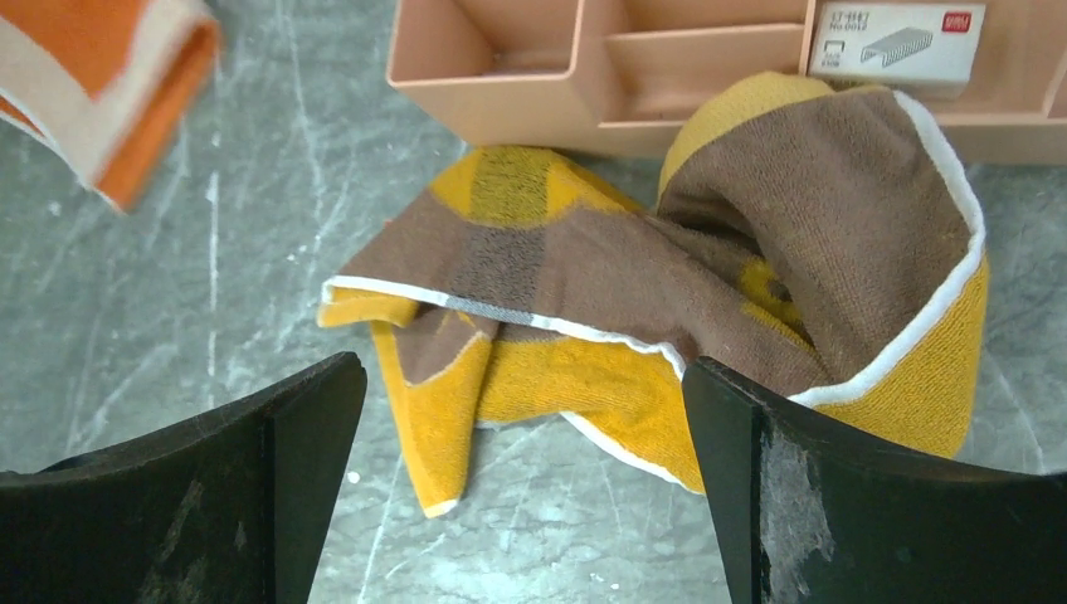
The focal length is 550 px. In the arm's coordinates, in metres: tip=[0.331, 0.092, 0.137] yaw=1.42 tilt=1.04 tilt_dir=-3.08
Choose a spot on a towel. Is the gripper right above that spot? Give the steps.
Towel: pixel (542, 296)
Spot straight below the gripper: (620, 370)
Error right in the picture: about -0.037 m
Error up in the picture: about 0.037 m
Picture right, in the arm's axes = (cos(yaw), sin(yaw)) = (cos(1.42), sin(1.42)) = (0.150, 0.989)
Picture up, in the arm's axes = (-sin(yaw), cos(yaw)) = (-0.989, 0.150)
Move = error right * picture right + error up * picture up = -0.037 * (0.150, 0.989) + 0.037 * (-0.989, 0.150) = (-0.042, -0.031) m
Target = tip + move = (0.331, 0.092) + (-0.042, -0.031) = (0.289, 0.061) m
Length of the move = sqrt((-0.042)^2 + (-0.031)^2) = 0.052 m
Lined up (within 0.02 m)? 0.052 >= 0.02, so no
